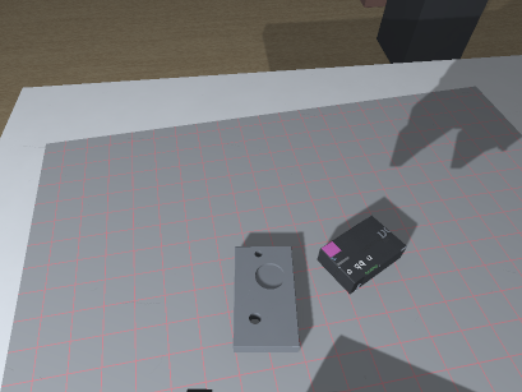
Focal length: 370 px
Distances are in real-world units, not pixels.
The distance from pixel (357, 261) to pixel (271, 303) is 0.093m.
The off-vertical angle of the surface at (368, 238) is 90°.
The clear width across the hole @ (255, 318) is 0.011m.
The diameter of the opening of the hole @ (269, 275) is 0.028m.
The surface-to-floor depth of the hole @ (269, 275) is 0.003m.
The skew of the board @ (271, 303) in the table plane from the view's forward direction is 3°.
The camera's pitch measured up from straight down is 41°.
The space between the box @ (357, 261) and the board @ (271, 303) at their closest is 0.027m.
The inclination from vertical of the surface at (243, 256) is 90°.
